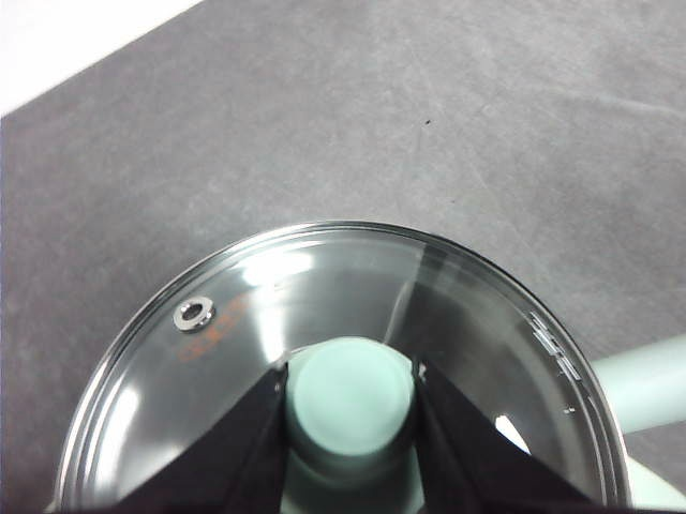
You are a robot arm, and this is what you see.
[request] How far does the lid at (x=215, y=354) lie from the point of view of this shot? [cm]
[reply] Looks like 15.9 centimetres.
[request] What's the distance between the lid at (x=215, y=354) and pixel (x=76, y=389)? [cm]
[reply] That's roughly 18.3 centimetres.
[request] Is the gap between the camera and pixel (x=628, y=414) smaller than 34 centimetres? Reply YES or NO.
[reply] YES
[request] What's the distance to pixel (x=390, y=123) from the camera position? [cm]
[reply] Depth: 42.7 centimetres.
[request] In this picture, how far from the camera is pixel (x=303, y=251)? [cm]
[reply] 17.6 centimetres.
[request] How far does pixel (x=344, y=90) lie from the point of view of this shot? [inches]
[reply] It's roughly 17.6 inches from the lens.
